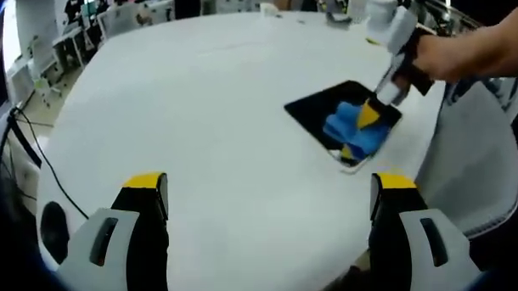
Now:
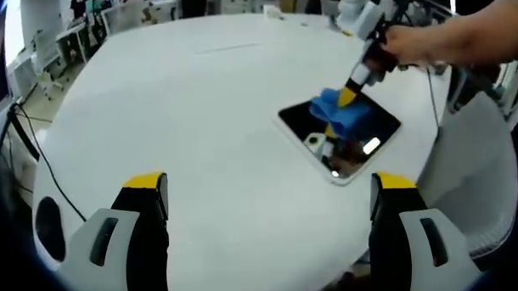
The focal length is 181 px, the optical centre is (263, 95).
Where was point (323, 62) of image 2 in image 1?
[322, 58]
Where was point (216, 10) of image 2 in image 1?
[211, 10]
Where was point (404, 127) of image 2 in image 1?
[404, 119]
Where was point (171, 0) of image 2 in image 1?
[167, 1]
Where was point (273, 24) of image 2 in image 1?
[270, 22]
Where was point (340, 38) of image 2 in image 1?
[338, 35]
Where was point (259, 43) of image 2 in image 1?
[258, 41]
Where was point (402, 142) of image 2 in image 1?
[403, 132]
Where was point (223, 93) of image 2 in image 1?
[227, 91]
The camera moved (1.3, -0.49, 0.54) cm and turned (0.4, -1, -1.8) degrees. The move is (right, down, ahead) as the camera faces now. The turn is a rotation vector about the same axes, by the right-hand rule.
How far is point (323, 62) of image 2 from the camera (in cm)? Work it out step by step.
Same point in image 1: (322, 58)
Lens distortion: small
Corrected for the turn = (322, 58) rotated by (-0.4, 1, 1.8) degrees = (327, 61)
Disparity in x = 327 − 323 = 4 px, too small to triangulate
Depth ≈ 52.9 cm
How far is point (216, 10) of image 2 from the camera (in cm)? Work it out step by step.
Same point in image 1: (211, 10)
Lens distortion: too large to triangulate
Depth ≈ 259.5 cm
